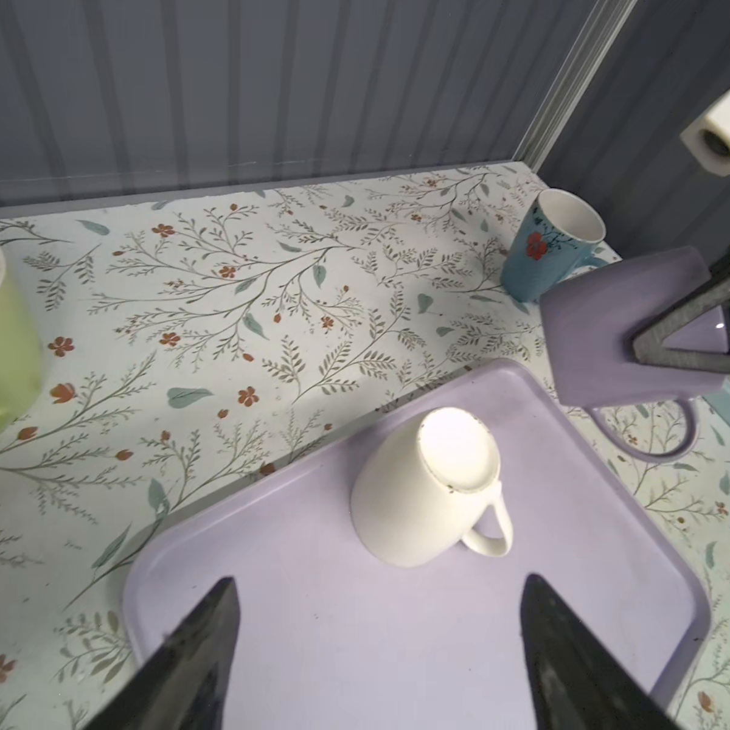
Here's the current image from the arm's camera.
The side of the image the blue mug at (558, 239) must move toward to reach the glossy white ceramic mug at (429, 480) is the left.
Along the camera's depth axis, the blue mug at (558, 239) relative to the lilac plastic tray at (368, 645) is farther.
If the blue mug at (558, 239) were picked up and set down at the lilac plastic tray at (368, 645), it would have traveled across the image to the left.
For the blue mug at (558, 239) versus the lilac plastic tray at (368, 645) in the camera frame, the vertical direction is up.
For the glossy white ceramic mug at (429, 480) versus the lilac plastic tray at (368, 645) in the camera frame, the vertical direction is up.
